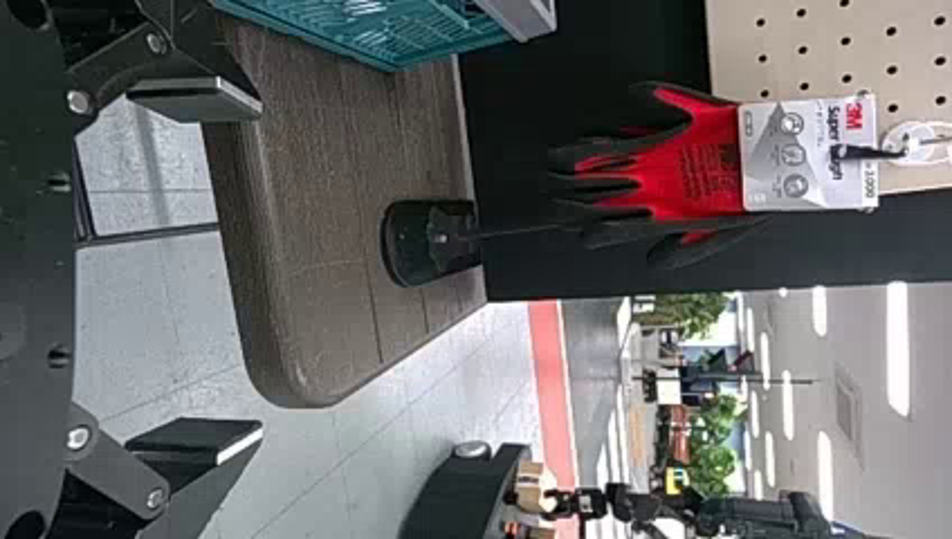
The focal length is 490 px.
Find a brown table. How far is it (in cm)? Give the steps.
Pixel: (326, 225)
Edge pixels: (326, 54), (363, 382)
Size in pixels = √((363 − 326)² + (382 − 54)²) = 330 px
True size ≈ 25.0 cm
Distance from the camera = focal length × true size ÷ size in pixels = 490 × 25.0 ÷ 330 = 37.1 cm
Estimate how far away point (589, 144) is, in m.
0.369
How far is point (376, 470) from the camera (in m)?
1.595
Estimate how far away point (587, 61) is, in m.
0.494
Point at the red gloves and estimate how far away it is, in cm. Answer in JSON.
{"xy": [674, 169], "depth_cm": 35.4}
